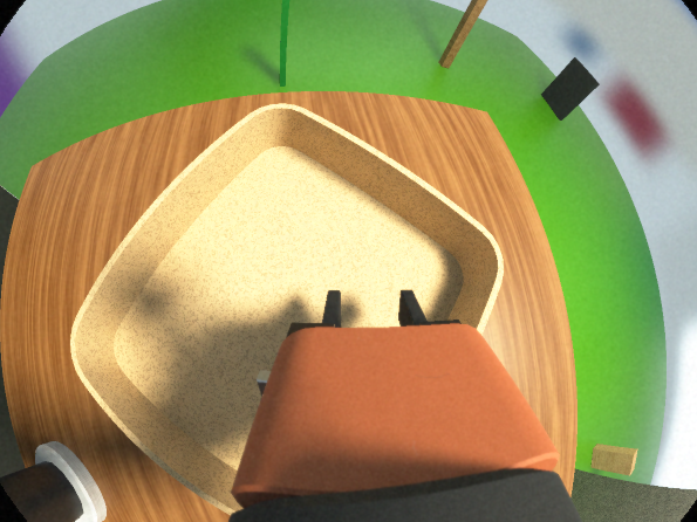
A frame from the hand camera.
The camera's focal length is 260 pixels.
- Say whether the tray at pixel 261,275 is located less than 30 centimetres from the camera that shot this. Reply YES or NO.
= YES
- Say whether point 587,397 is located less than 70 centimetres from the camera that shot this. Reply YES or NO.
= NO
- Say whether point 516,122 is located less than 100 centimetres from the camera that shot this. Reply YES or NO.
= NO
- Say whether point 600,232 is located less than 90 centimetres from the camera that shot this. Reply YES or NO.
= NO
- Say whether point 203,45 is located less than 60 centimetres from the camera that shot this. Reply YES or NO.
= NO
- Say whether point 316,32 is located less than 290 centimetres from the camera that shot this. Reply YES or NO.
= YES
